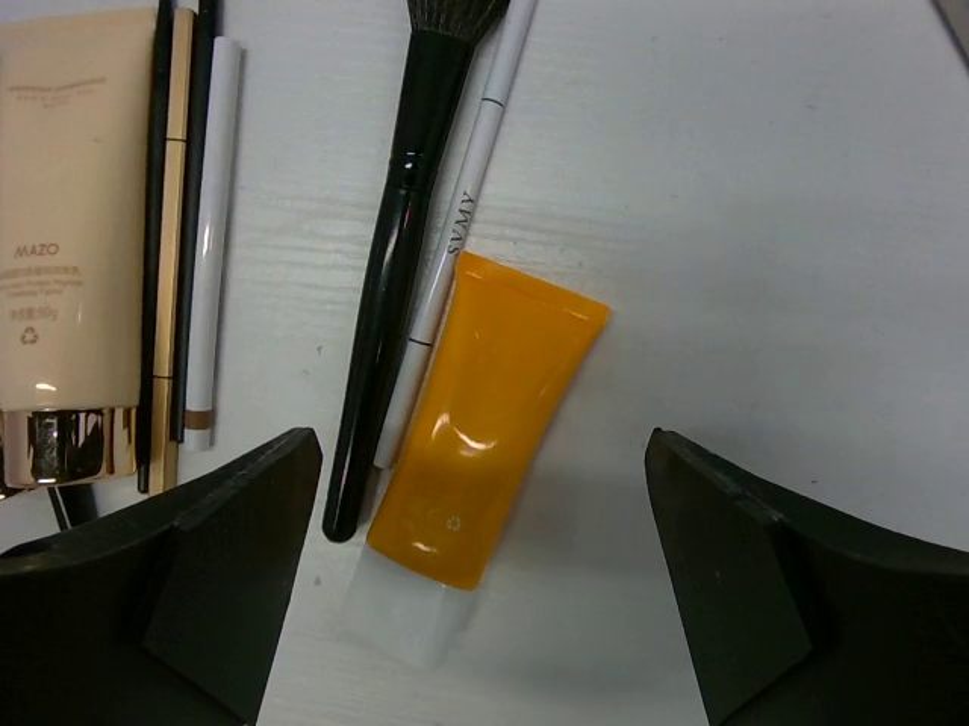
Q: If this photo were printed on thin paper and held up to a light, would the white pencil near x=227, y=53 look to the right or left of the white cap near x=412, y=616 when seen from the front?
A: Left
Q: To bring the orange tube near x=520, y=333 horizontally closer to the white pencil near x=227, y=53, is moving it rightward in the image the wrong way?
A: Yes
